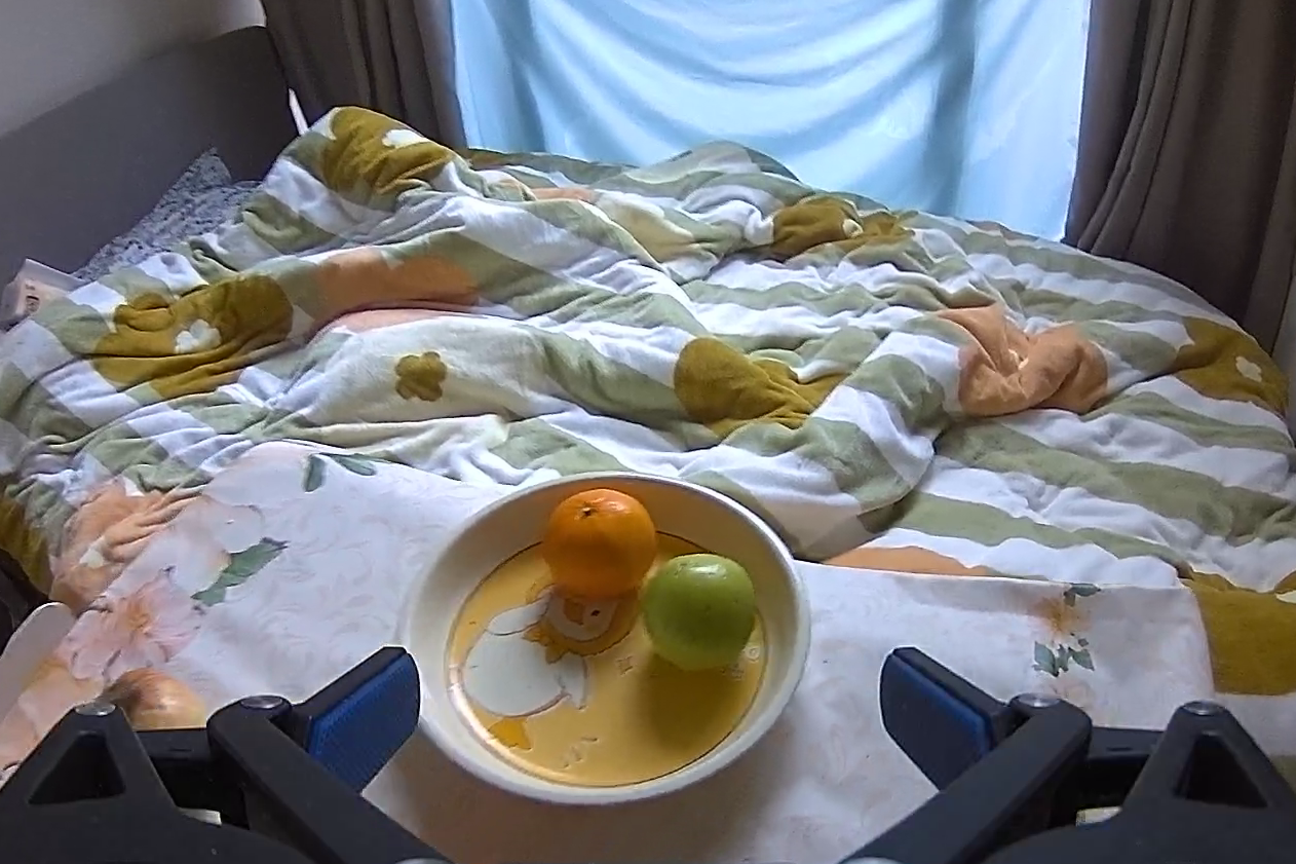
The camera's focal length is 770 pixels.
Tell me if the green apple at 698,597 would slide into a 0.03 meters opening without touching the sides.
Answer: no
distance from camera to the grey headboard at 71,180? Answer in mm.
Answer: about 1023 millimeters
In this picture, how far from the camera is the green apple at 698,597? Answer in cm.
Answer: about 33.6 centimeters
